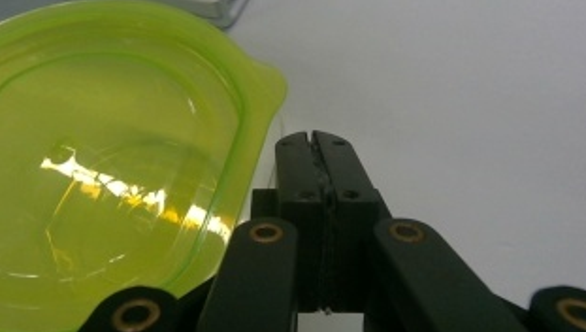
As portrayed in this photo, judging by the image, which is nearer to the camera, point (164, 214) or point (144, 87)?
point (164, 214)

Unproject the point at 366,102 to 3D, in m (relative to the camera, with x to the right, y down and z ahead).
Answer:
(0.032, -0.028, 0.182)

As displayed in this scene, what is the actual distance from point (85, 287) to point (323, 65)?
0.439 feet

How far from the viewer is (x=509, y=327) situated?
5.3 cm

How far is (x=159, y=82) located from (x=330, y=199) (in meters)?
0.127

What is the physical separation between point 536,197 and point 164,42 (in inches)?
6.64

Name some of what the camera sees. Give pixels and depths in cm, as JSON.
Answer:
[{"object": "green bowl", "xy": [65, 180], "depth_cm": 16.4}]

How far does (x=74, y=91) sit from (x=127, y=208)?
0.213ft

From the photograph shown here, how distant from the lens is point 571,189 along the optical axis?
16.4cm

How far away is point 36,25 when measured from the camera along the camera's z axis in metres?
0.186

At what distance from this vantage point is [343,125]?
0.583 ft

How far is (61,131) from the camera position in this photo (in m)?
0.173

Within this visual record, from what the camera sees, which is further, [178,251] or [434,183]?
[434,183]

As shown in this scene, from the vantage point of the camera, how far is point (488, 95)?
7.22 inches

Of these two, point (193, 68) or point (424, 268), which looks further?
point (193, 68)

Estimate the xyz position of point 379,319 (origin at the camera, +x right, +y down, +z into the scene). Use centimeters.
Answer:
(1.5, 2.7, 7.4)

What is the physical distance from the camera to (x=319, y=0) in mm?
210

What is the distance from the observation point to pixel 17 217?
0.517 feet
